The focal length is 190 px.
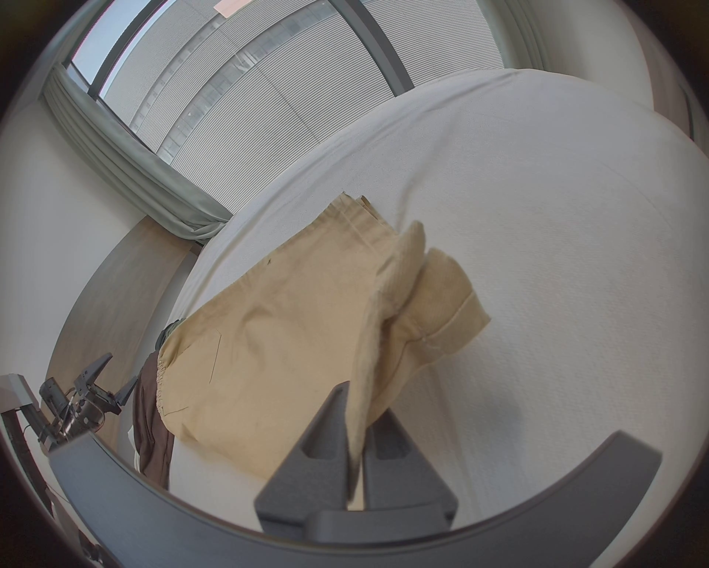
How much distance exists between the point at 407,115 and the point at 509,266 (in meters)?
0.507

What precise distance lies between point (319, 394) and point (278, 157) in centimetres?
127.0

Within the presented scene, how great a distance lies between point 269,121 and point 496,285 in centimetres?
128.9

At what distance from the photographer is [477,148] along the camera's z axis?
0.168m

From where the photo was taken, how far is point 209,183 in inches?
37.59

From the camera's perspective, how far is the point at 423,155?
0.713 ft

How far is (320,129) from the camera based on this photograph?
91.1 centimetres

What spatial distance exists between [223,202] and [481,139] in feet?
4.625

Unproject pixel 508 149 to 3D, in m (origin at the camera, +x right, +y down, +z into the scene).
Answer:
(0.166, -0.144, 0.142)

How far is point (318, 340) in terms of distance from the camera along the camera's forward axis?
0.443 feet

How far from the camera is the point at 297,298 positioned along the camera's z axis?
0.559 feet

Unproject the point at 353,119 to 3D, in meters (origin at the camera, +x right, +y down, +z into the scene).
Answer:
(0.001, -0.954, 0.899)

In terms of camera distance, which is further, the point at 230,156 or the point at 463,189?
the point at 230,156

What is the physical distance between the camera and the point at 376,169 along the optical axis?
0.267 meters

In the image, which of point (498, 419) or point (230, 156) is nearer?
point (498, 419)

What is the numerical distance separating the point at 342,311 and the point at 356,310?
0.036 ft

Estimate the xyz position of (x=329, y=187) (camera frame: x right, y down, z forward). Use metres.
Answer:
(-0.044, -0.180, 0.330)

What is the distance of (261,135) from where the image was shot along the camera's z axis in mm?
857

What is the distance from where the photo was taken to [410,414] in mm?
89

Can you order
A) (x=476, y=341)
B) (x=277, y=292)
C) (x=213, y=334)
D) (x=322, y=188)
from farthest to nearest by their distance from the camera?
(x=322, y=188) > (x=213, y=334) > (x=277, y=292) > (x=476, y=341)

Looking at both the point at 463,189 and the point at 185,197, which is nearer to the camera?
the point at 463,189

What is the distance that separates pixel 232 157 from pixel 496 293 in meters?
1.371

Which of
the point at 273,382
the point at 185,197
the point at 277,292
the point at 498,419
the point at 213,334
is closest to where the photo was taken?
the point at 498,419
